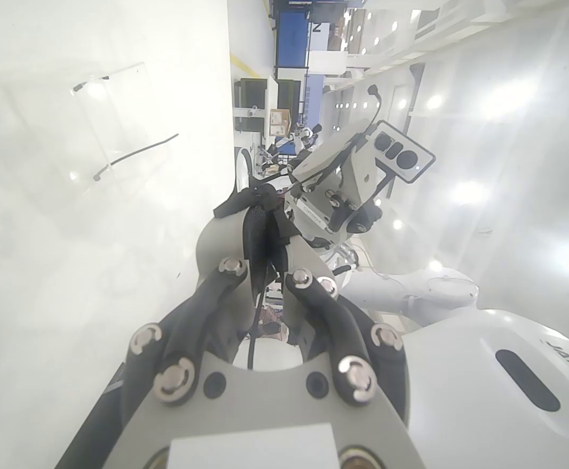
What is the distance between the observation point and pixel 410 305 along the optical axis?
20.24 inches

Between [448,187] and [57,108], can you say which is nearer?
[57,108]

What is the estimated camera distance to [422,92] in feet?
17.275

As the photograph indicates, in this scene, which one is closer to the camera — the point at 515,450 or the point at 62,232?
the point at 62,232

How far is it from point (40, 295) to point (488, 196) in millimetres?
5584

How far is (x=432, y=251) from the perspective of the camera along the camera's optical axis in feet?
17.063

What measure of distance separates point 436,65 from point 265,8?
3736 mm

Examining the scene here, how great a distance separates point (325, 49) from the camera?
5.193 m

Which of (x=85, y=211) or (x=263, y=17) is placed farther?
(x=263, y=17)

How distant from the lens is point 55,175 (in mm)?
174

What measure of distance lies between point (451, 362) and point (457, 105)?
5950 mm

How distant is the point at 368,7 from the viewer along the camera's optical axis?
170.46 inches

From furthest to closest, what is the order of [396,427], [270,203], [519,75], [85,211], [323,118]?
[323,118], [519,75], [85,211], [270,203], [396,427]

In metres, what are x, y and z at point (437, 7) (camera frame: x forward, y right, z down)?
(4.134, 2.747, -4.141)

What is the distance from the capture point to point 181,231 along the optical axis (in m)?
0.404

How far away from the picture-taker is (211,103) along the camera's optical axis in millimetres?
490

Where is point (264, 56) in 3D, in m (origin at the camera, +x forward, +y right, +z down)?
(4.055, -0.380, -3.271)

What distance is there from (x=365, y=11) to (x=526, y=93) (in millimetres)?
3555

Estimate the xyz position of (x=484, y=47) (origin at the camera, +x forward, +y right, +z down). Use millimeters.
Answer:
(4168, 3538, -3360)

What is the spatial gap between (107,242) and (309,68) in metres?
6.412

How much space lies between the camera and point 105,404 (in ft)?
0.868

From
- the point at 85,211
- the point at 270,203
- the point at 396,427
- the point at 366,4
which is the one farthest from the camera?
the point at 366,4

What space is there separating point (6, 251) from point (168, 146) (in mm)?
239
